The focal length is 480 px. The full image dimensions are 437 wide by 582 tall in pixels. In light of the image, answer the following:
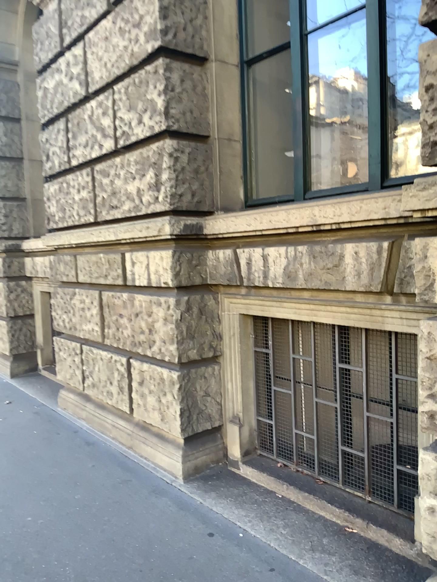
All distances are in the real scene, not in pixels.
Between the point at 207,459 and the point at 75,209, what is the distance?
95.1 inches

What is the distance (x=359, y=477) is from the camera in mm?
2729

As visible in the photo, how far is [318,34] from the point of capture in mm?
2949

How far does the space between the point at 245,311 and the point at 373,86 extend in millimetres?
1489

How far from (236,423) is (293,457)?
0.48m

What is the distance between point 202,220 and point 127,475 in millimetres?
1862

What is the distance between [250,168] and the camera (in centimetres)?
377

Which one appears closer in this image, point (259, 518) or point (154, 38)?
point (259, 518)

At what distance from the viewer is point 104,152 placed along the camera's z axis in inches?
147

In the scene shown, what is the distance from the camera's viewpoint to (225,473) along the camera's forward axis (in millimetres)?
3283

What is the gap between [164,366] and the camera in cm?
335

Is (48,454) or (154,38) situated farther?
(48,454)

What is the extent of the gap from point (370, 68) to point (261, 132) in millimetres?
1283

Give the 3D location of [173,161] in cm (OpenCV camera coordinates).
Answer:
(-30, -82, 320)

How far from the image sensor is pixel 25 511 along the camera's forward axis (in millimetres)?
2979

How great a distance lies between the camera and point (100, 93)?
3.75m

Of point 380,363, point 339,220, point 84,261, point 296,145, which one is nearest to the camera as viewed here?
point 339,220

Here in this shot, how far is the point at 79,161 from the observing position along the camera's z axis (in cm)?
413

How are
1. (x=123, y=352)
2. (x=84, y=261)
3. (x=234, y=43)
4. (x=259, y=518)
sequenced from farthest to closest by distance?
(x=84, y=261) → (x=123, y=352) → (x=234, y=43) → (x=259, y=518)

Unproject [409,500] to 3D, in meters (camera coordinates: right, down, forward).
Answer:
(1.00, 1.13, 2.52)

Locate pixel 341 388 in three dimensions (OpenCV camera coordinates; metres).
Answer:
(0.71, 0.60, 2.78)

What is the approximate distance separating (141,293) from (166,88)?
1410mm

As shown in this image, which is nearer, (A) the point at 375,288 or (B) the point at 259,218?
(A) the point at 375,288
